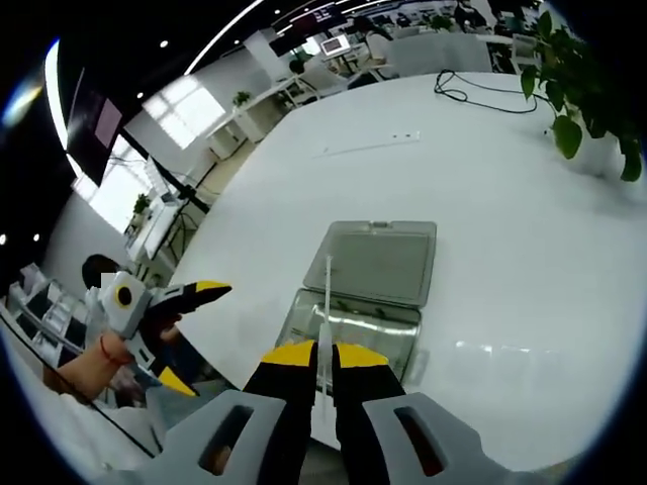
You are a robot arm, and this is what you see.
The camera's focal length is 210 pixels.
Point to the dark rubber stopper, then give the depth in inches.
I can't answer that: there isn't a dark rubber stopper in the photo.

Could you work out the distance between the surface at (x=448, y=234) and the box seen at (x=355, y=321)? I need it in inches.
Close to 7.0 inches.

